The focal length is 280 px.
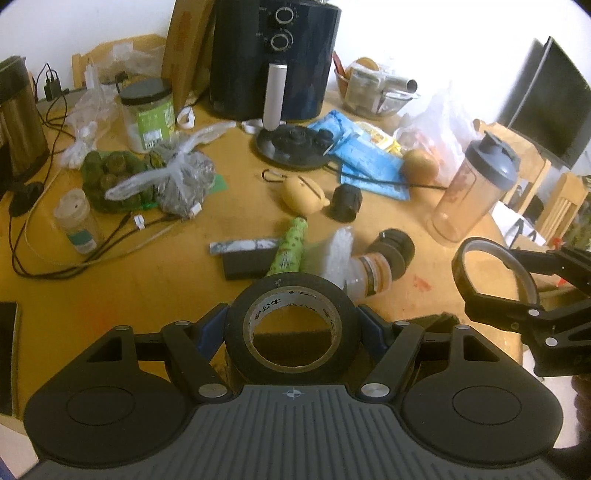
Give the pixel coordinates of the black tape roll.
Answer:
[291,325]

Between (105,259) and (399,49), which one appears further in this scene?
(399,49)

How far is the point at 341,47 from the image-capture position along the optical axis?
66.9 centimetres

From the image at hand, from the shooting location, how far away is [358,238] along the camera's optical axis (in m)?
0.360

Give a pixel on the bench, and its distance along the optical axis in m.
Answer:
[147,281], 0.272 m

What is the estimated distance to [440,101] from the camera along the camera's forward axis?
1.398 feet

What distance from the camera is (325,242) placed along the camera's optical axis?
270 millimetres

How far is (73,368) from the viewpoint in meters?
0.053

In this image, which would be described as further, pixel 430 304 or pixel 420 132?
pixel 420 132

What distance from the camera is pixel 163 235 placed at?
1.024 feet

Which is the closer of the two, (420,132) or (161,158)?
(161,158)

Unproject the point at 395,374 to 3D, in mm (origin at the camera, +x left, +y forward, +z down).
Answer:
(-28, 63, 36)

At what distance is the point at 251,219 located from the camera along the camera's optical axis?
1.151 ft

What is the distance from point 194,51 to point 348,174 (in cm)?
35.5

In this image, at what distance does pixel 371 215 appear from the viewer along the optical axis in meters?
0.392

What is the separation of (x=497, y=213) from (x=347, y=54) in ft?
2.063

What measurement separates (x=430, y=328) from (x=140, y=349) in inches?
9.39

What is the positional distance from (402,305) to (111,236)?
373 mm

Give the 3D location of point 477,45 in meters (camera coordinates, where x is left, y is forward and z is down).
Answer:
(-0.695, 0.622, -0.727)
